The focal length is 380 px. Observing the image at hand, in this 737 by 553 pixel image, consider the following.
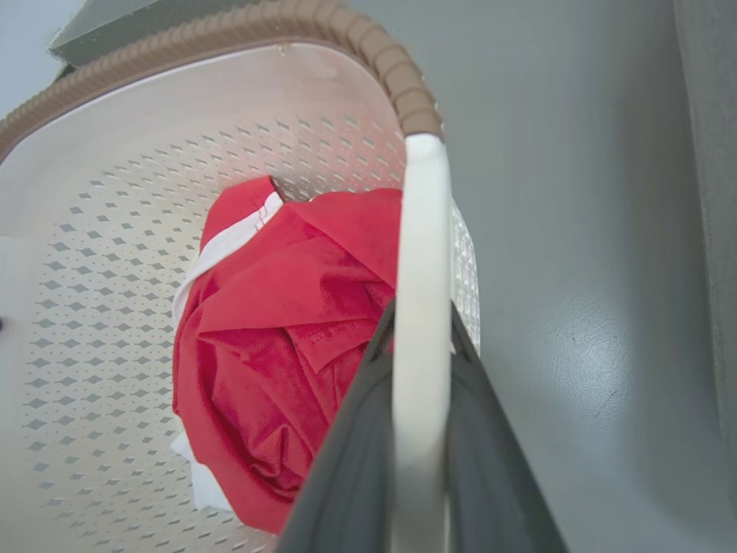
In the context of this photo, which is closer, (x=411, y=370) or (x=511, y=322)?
(x=411, y=370)

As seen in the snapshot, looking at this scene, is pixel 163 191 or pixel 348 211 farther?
pixel 163 191

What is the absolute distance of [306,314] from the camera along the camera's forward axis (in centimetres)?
17.1

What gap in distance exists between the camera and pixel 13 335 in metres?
0.235

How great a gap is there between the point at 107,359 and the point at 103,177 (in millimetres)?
122

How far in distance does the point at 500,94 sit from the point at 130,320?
296 mm

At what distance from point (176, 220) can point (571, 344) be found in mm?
267

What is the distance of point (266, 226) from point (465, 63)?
17.3 cm

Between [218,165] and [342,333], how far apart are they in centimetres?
12.6

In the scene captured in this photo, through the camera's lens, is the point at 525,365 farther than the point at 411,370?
Yes

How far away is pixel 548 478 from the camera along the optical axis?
0.625 feet

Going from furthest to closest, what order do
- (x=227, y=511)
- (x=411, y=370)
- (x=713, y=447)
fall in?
(x=227, y=511), (x=713, y=447), (x=411, y=370)

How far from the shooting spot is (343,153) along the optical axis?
0.185m

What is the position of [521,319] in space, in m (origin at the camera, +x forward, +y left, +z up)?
(0.206, -0.087, -0.024)

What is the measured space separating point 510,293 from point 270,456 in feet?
0.492

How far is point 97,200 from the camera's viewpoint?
246 mm

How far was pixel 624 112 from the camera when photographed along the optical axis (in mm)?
197

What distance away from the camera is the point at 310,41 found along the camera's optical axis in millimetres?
119

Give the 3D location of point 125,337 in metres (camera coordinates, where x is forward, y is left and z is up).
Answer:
(0.278, 0.169, -0.043)

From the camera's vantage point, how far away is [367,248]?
17.8cm

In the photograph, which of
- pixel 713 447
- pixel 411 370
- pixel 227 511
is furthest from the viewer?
pixel 227 511

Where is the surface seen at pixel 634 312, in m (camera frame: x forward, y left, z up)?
(0.182, -0.138, -0.019)

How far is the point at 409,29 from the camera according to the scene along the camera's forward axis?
0.273 m
